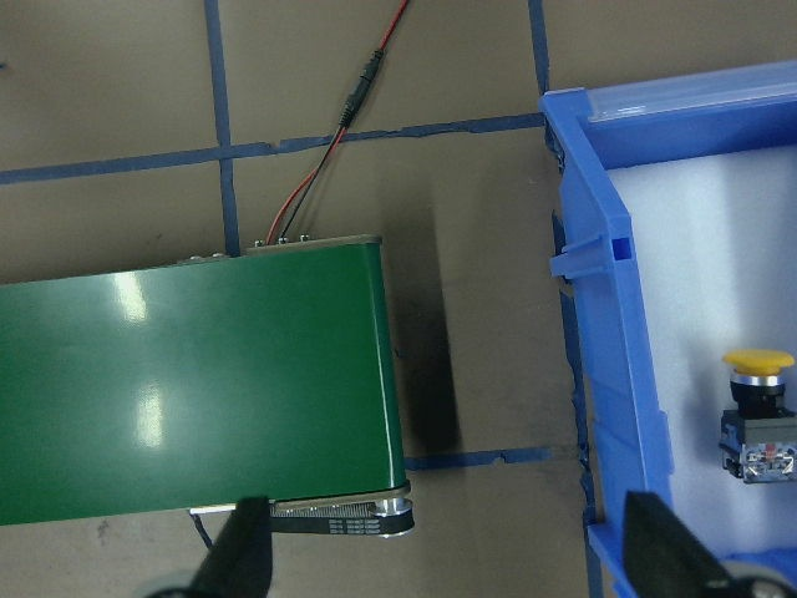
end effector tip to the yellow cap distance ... 27.3 centimetres
